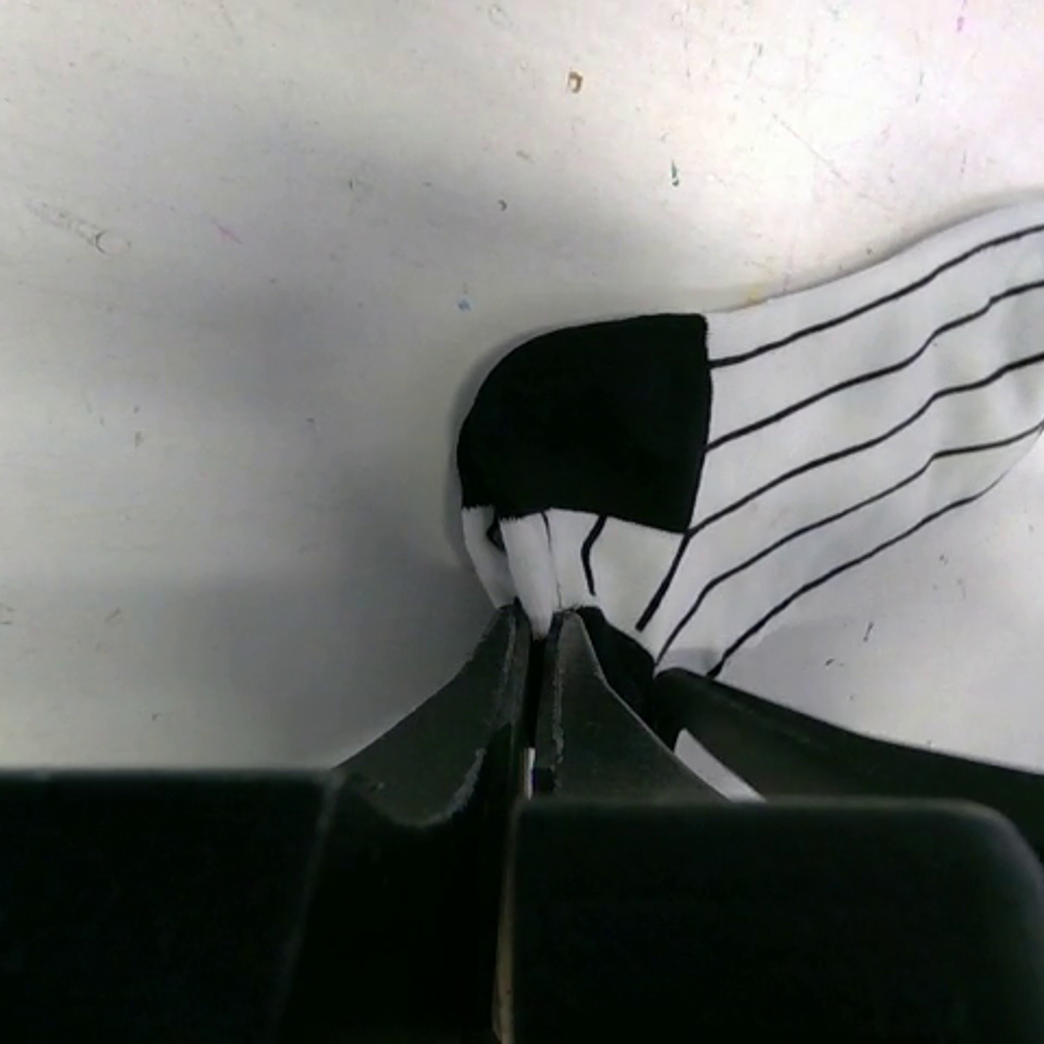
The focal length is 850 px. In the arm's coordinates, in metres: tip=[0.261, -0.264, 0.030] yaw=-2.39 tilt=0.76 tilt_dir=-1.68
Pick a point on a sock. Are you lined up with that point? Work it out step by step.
Sock: at (677, 477)
Spot straight below the gripper: (500, 593)
Offset right in the picture ~ 0.042 m
Offset up in the picture ~ 0.016 m
Picture right, in the arm's axes = (cos(yaw), sin(yaw)) = (cos(-2.39), sin(-2.39)) = (-0.731, -0.683)
Picture up, in the arm's axes = (-sin(yaw), cos(yaw)) = (0.683, -0.731)
Move = offset right * picture right + offset up * picture up = 0.042 * (-0.731, -0.683) + 0.016 * (0.683, -0.731) = (-0.020, -0.040) m
New position = tip + move = (0.261, -0.264) + (-0.020, -0.040) = (0.241, -0.304) m
Distance to move = sqrt((-0.020)**2 + (-0.040)**2) = 0.045 m
Lined up (within 0.02 m)? 0.045 >= 0.02, so no
